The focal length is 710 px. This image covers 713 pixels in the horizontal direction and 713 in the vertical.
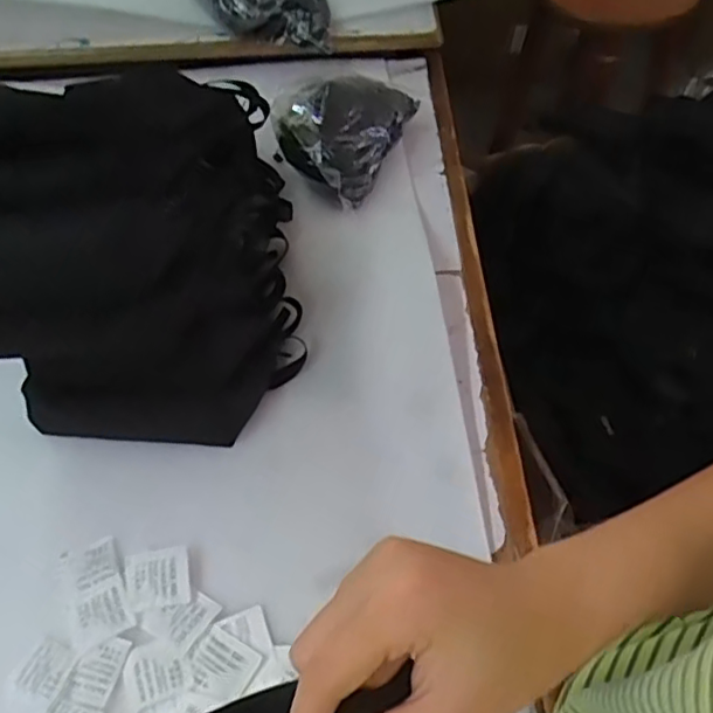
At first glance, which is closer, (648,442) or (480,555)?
(480,555)

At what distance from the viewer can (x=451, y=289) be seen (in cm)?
62.9

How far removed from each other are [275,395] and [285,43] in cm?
43.6

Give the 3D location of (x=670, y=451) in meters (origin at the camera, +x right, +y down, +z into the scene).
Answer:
(0.397, 0.121, 0.896)

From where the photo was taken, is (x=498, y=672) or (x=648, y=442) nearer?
(x=498, y=672)

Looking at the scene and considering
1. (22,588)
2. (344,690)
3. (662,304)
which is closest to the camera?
(344,690)

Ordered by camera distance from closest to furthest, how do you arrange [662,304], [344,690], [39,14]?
[344,690] < [39,14] < [662,304]

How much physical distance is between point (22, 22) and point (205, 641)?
26.70 inches

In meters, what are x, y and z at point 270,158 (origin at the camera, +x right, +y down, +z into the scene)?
(-0.087, -0.200, 0.713)

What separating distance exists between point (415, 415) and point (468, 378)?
0.195 ft

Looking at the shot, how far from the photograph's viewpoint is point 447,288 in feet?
2.06

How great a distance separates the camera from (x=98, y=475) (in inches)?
20.83

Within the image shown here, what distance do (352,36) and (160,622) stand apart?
63.3 centimetres

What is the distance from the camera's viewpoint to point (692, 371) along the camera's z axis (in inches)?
35.43

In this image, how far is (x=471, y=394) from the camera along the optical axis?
1.857ft

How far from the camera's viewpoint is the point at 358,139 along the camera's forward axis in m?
0.67

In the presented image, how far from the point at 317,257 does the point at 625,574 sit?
0.39 metres

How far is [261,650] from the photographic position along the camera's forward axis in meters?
0.45

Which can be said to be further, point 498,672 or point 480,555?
point 480,555

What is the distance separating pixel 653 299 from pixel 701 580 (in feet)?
2.10

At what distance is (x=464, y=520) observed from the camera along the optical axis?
0.50 m

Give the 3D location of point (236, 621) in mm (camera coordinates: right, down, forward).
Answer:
(-79, 174, 464)

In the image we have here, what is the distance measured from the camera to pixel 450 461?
1.728ft
